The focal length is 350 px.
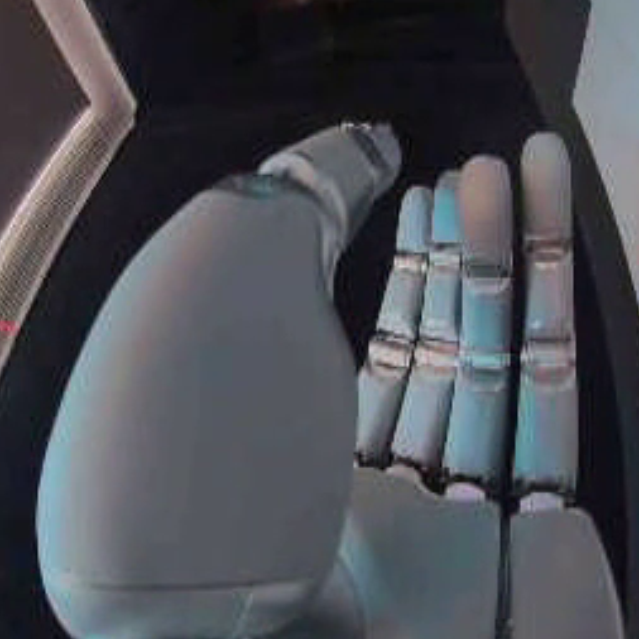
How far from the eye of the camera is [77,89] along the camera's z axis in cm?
120.5

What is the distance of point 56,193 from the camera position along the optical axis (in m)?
1.199

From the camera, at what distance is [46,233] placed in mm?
1185

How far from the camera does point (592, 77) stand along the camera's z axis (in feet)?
0.805

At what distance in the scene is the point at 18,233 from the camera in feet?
3.537

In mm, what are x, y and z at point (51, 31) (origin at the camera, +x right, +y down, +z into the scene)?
(-1241, -1008, 1022)

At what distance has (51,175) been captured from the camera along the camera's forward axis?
1.168 m

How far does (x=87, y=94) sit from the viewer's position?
124.7 centimetres

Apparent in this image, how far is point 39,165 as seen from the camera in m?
1.136

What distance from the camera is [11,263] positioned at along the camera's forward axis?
1065 millimetres
